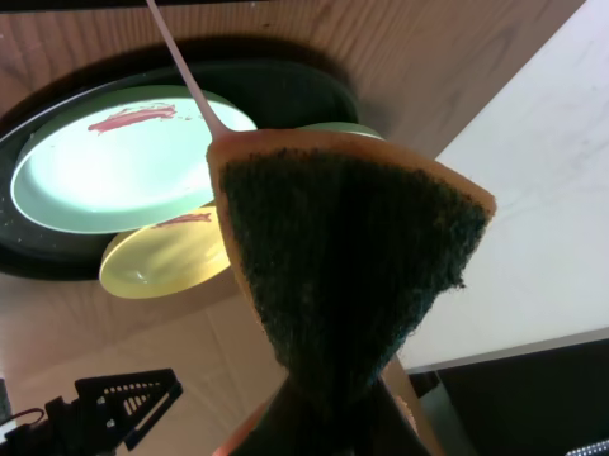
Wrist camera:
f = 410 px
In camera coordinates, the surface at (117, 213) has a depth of 390 millimeters.
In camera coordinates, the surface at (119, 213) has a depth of 392 millimeters.
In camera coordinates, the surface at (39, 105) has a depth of 261 millimeters.
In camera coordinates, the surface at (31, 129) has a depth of 262 millimeters.
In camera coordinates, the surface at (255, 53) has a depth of 297 millimeters.
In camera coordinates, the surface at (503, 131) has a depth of 595 millimeters.
